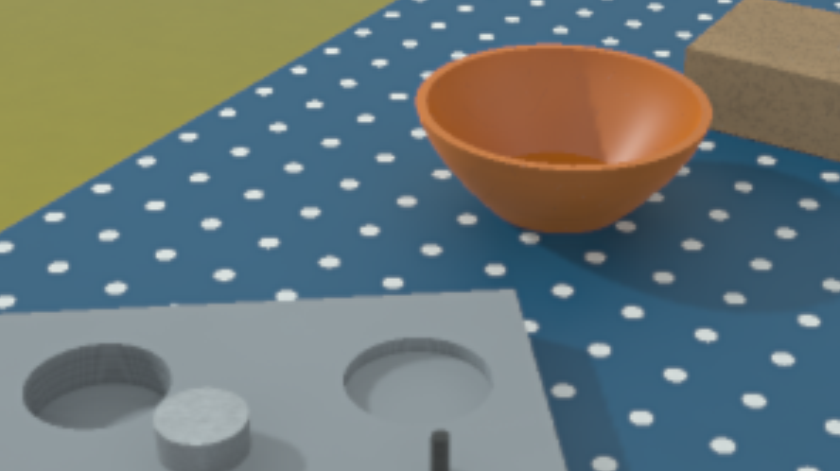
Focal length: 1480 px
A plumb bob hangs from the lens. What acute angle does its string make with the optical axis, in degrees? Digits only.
60

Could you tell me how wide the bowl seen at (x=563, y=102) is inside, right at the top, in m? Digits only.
0.096

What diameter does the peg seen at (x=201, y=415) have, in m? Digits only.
0.024

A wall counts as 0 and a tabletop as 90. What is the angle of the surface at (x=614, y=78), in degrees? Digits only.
25

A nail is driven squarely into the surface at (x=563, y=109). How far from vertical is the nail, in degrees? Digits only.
54

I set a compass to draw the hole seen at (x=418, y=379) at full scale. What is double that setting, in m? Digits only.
0.042

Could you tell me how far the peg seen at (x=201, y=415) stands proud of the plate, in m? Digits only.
0.010

